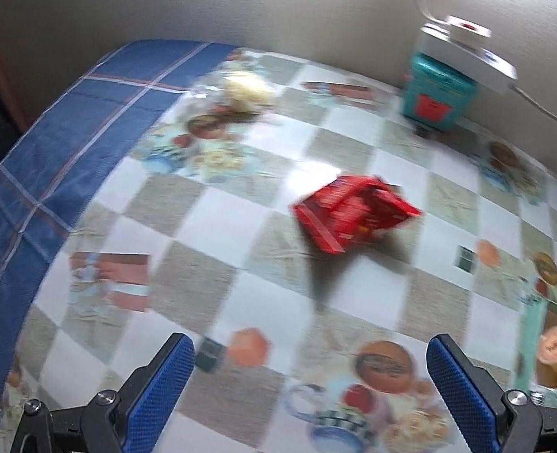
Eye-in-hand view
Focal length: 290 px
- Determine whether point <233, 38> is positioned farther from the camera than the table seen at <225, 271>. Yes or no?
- Yes
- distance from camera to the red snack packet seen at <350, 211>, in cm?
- Around 21.3cm
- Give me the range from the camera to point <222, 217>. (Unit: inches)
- Around 9.9in
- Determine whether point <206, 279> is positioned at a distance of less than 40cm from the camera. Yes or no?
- Yes
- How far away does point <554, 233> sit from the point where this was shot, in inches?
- Around 9.9in
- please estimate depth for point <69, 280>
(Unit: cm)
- Around 21.8cm
